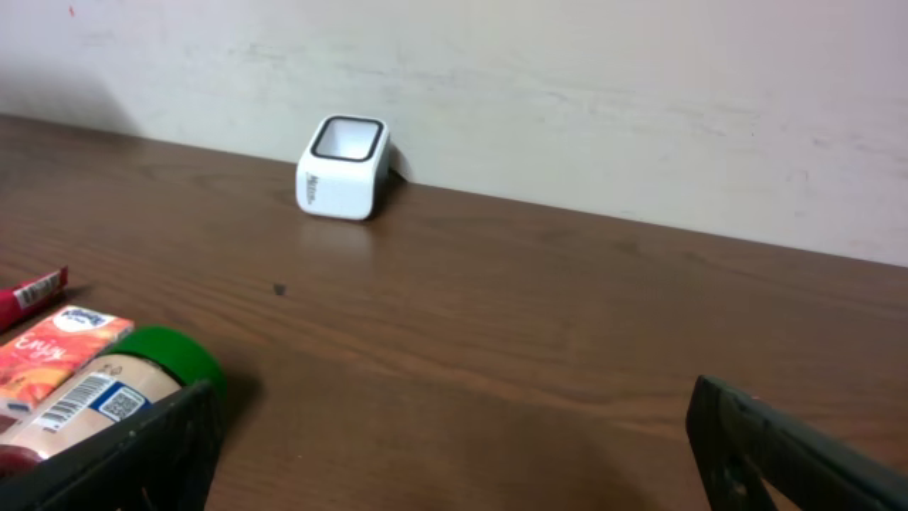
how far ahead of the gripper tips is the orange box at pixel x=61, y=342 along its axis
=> It's 16.4 cm.
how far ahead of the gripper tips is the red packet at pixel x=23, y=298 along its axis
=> It's 21.3 cm.
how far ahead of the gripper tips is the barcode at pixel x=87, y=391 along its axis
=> It's 9.2 cm.
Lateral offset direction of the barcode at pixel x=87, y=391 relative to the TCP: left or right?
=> Easy: left.
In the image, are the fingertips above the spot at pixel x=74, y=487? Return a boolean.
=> True.
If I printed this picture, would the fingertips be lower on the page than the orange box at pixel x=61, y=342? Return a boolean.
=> True.
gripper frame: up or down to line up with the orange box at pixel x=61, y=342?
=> In the end effector's frame, pointing straight at the orange box at pixel x=61, y=342 requires the gripper to move down.
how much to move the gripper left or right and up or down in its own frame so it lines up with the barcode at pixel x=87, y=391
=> To center the barcode at pixel x=87, y=391 on the tool axis, the gripper moves 16.8 cm to the left and 7.4 cm down.
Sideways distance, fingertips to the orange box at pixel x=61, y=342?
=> 24.5 cm to the left to line up with the orange box at pixel x=61, y=342.
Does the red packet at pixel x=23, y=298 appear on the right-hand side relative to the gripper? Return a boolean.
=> false
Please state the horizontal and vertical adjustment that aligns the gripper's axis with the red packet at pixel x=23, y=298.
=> The sideways and vertical offset from the gripper's axis to the red packet at pixel x=23, y=298 is 31.1 cm to the left and 9.6 cm down.
